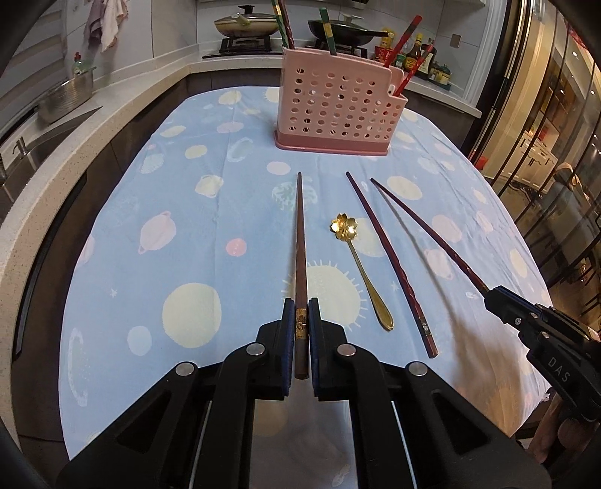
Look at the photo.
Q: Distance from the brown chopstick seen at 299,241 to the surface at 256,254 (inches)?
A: 1.6 inches
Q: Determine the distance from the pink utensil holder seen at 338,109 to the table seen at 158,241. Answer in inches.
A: 10.6 inches
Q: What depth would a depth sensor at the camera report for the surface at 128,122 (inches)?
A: 13.0 inches
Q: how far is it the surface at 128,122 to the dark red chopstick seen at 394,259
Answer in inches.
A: 21.1 inches
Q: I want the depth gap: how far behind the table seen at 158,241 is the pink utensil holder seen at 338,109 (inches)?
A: 2.9 inches
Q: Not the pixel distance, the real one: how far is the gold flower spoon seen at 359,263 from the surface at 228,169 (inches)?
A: 7.6 inches
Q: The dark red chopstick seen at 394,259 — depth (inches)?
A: 8.4 inches
